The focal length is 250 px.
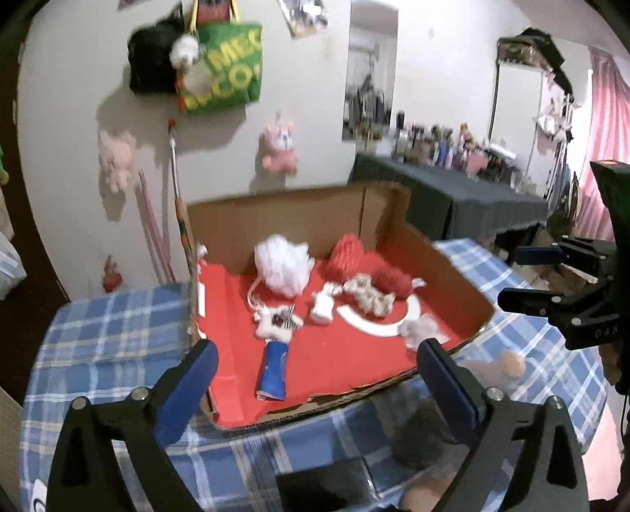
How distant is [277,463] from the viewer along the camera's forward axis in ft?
0.579

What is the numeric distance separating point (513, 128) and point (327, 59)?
144.1 cm

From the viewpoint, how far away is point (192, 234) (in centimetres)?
33.9

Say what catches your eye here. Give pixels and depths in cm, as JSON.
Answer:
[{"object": "cardboard box", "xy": [274, 214], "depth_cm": 37.7}, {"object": "blue-handled plush", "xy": [274, 347], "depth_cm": 28.0}]

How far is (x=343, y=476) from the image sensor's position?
128 mm

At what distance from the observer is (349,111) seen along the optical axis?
44.53 inches

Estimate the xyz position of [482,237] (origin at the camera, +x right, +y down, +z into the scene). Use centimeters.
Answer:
(72.3, -9.1, 92.1)

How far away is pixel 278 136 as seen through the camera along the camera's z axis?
3.330 feet

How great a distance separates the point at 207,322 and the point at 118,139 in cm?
105.6

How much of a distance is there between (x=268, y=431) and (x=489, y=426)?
214 millimetres

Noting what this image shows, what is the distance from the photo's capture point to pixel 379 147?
1215 mm

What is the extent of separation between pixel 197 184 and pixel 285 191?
0.897 metres

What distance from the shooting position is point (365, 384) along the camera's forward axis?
0.252 m

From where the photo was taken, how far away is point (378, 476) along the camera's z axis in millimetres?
167

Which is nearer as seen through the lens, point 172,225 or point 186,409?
point 186,409

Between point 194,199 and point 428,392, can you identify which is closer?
point 428,392

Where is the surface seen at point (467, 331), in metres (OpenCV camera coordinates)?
(0.223, 0.107, 0.309)

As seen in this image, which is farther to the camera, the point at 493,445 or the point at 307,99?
the point at 307,99
